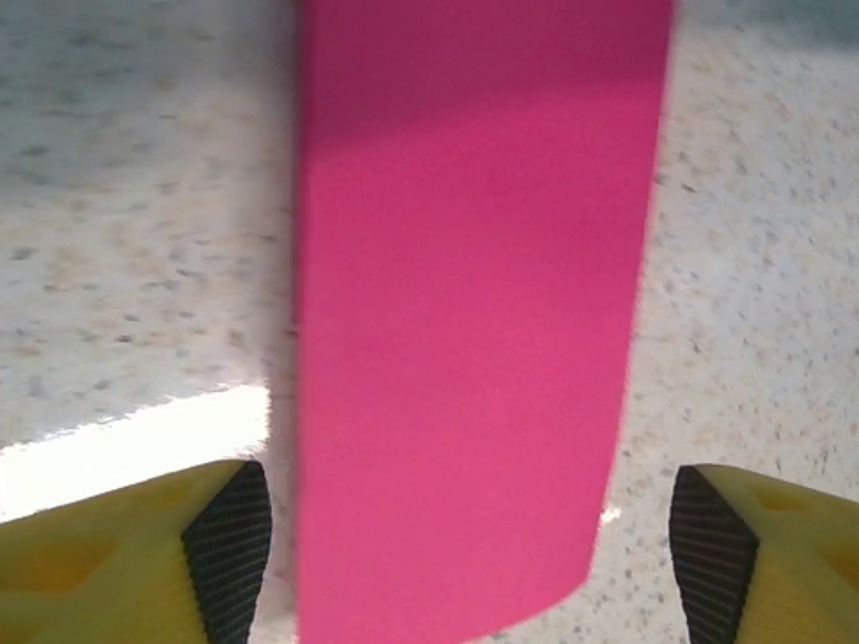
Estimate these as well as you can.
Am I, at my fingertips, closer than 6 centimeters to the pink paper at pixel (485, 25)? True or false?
False
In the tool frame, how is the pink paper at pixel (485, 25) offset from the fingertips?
Right by 0.3 centimeters, up by 4.7 centimeters and forward by 8.7 centimeters
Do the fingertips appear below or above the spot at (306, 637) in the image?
Above
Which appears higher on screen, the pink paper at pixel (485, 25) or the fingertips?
The pink paper at pixel (485, 25)
